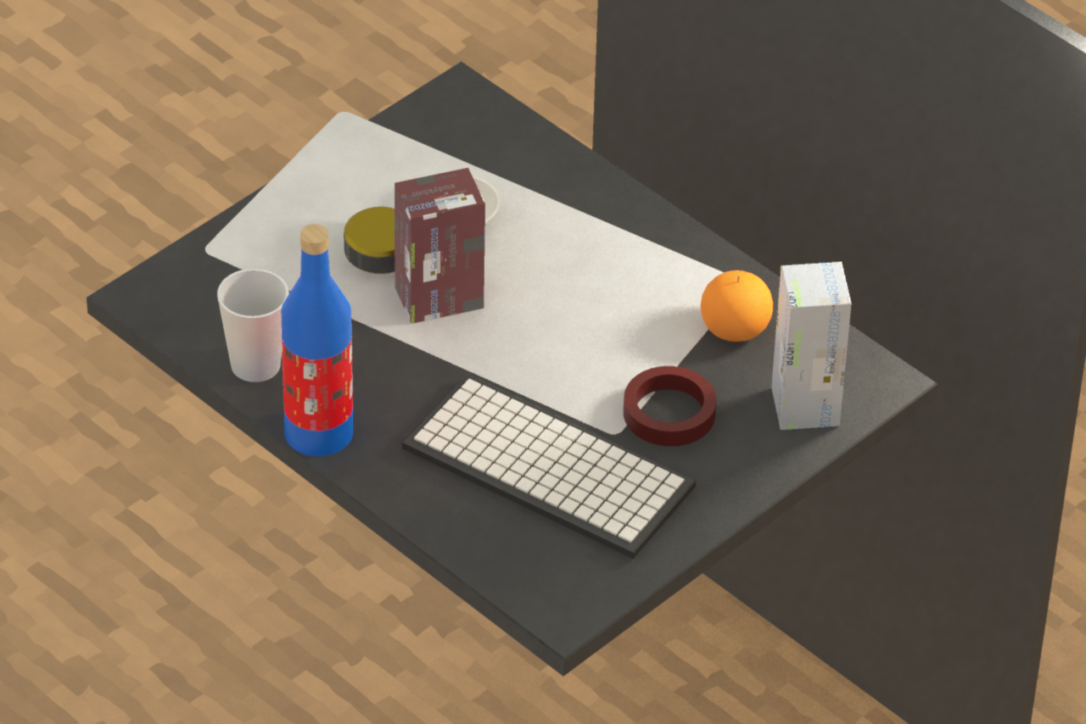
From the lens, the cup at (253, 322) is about 4.85 metres away.
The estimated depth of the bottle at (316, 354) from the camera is 4.74 metres.
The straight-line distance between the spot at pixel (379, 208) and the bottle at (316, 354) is 0.39 metres.
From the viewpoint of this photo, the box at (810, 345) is 4.80 metres away.
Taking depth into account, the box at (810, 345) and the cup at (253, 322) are 0.62 metres apart.
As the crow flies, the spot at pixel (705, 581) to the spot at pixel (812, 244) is 0.72 metres.
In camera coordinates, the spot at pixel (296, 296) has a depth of 4.71 metres.
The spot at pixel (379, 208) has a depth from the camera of 5.08 metres.
